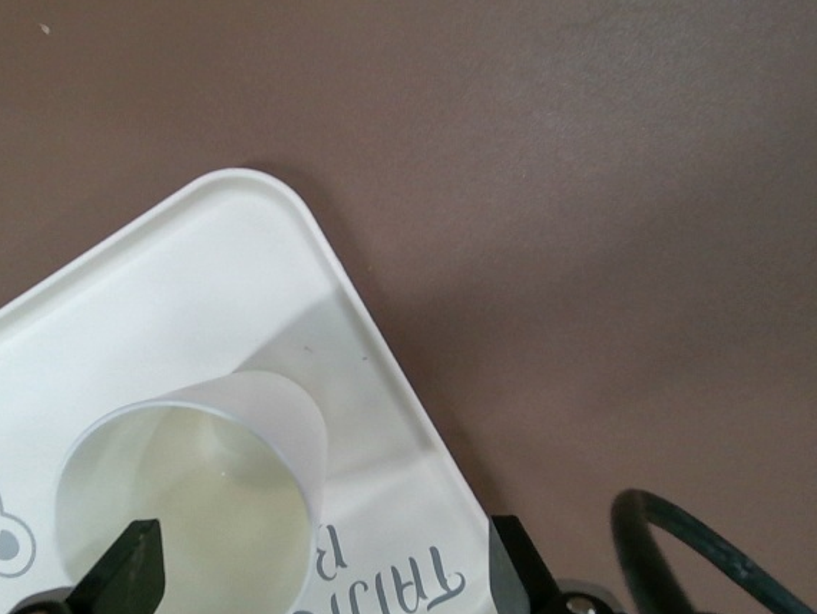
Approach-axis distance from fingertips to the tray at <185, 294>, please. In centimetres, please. 7.5 centimetres
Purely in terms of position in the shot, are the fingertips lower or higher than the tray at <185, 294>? lower
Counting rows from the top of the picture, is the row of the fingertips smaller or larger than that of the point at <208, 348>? larger
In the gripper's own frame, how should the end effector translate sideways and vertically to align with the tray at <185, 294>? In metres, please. left: 0.062 metres / up: 0.064 metres
